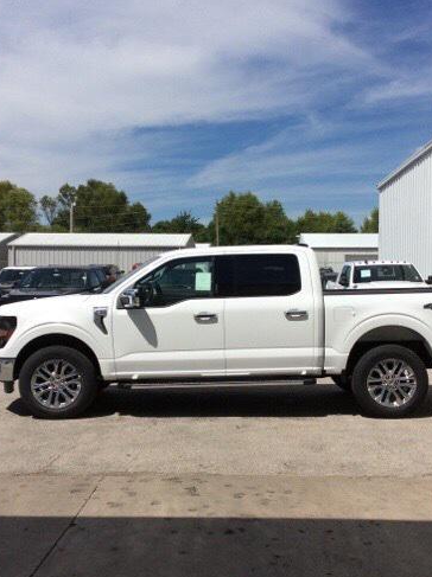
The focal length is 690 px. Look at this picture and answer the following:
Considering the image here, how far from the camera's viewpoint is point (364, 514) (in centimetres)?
477

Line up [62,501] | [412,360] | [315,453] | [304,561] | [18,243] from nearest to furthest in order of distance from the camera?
[304,561], [62,501], [315,453], [412,360], [18,243]

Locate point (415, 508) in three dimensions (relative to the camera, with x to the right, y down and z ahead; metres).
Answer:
(1.44, 1.58, 4.88)

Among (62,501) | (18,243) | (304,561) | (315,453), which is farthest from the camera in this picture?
(18,243)

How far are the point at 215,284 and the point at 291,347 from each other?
1108mm

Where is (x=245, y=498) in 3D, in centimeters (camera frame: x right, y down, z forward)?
(22, 157, 512)

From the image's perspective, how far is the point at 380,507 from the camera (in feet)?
16.1

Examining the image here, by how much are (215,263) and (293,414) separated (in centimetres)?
200

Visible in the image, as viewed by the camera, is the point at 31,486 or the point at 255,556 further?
the point at 31,486

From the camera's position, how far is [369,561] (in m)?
4.01

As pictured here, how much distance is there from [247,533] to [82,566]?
1.08 m

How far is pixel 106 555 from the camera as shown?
4128 mm

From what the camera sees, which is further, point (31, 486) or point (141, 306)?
point (141, 306)

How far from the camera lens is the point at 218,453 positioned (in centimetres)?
636

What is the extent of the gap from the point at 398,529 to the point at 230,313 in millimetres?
3558

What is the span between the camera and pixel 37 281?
52.6ft

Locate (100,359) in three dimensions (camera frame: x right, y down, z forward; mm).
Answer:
(-1286, 793, 7660)

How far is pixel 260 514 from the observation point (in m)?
4.79

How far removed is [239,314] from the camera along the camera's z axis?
7.64 metres

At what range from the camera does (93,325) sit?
766 centimetres

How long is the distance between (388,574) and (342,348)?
3.97 m

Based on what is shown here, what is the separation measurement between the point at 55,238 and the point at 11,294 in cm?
2941

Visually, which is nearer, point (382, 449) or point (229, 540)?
point (229, 540)
